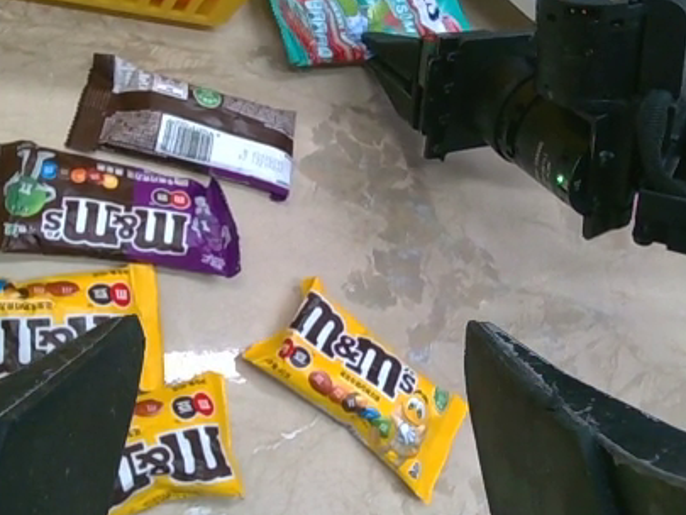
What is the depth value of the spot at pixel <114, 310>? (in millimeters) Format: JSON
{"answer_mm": 317}
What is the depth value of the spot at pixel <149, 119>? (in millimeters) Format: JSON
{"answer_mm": 359}
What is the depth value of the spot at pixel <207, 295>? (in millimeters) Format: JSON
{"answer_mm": 361}
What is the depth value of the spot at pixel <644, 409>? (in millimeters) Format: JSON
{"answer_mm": 493}
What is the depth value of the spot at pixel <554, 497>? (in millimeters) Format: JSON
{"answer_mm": 92}
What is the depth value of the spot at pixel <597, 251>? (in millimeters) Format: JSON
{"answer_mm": 526}
